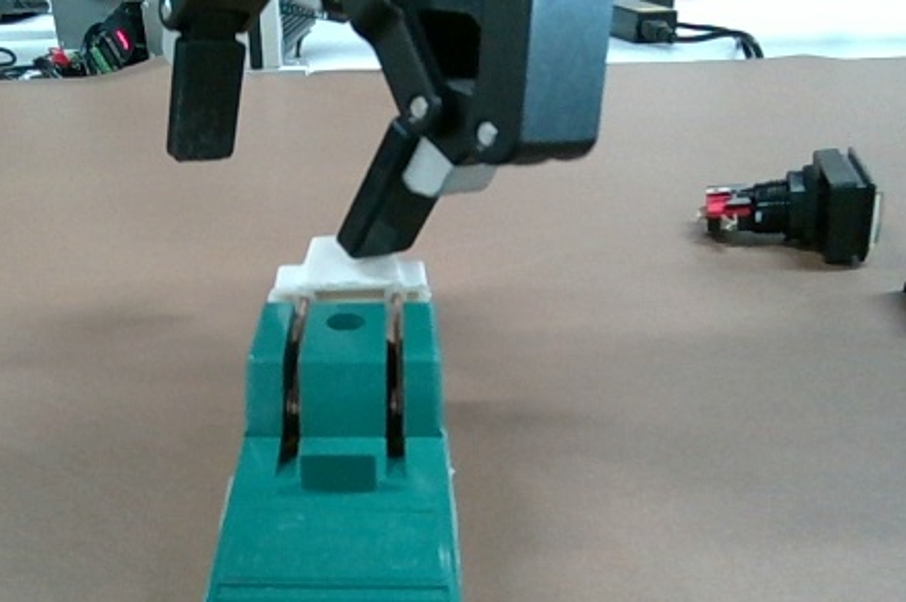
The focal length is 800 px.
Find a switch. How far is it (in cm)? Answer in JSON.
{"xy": [335, 590], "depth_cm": 13.1}
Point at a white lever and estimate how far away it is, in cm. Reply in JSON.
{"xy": [351, 266], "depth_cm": 20.9}
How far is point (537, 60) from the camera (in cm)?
15.8
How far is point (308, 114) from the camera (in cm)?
54.4
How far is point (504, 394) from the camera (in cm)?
24.0
